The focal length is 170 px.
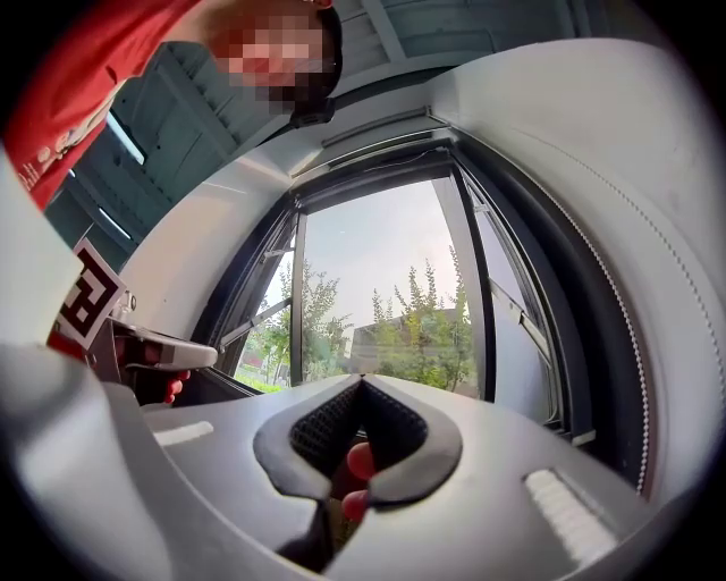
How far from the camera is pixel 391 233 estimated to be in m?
0.585

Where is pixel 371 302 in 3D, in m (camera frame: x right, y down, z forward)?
(0.036, 0.037, 0.573)

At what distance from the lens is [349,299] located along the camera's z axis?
1.980 feet

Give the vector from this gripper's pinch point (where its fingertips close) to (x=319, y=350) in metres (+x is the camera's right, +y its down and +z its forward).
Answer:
(-0.149, 0.168, 0.513)

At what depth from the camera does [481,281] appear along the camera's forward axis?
40.8 cm

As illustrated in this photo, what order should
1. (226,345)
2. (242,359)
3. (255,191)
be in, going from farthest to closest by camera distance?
(255,191)
(242,359)
(226,345)

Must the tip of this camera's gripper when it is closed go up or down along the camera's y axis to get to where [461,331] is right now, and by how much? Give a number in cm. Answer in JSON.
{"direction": "down", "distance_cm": 6.5}

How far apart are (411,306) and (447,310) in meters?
0.110

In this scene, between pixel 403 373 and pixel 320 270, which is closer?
pixel 403 373

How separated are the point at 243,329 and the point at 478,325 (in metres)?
0.687

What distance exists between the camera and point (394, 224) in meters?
0.588

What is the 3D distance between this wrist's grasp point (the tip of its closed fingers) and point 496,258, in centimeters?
45.2

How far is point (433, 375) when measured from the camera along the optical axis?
45.9 cm

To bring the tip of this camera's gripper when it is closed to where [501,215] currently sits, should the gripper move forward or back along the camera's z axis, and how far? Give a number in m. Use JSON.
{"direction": "forward", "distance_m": 0.126}

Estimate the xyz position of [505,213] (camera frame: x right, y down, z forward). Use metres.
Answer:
(0.247, -0.132, 0.228)

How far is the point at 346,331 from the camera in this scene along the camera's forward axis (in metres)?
0.589

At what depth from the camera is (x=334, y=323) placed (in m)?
0.612

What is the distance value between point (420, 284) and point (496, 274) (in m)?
0.220

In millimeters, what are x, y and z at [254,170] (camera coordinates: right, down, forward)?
(-410, -466, 522)

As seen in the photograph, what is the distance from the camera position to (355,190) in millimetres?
630

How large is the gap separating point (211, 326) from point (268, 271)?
0.282 m

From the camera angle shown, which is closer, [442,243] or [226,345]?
[226,345]

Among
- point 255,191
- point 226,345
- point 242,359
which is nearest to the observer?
point 226,345

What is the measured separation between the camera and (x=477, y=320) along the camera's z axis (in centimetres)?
42.0

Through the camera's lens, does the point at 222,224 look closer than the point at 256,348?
Yes

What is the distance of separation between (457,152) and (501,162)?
225 millimetres

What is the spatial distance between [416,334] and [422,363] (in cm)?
9.2
